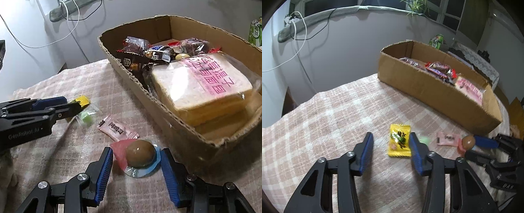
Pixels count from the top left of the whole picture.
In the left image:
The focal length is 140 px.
Which is the far one, the packaged brown egg at pixel (x=140, y=153) or the small green candy at pixel (x=86, y=117)? -> small green candy
From where the camera sits, does the bread loaf at pixel (x=200, y=88) lie nearer than the pink sachet at pixel (x=117, y=129)? -> Yes.
Quick one: depth of point (x=117, y=10), in mm? -> 502
How far are the bread loaf at pixel (x=200, y=88) and the small green candy at pixel (x=86, y=117) from each other, in mm? -> 140
camera to point (x=86, y=14) longer than camera to point (x=91, y=109)? -> Yes.
Give the depth of point (x=131, y=47) relative to the camera. Give it in mm. -> 193
Tell me the distance between the packaged brown egg at pixel (x=140, y=153) and the pink sachet at pixel (x=117, y=129). Give it in mm. -> 45
What's the z-distance of point (x=21, y=145) from the camera, in mm? -> 170
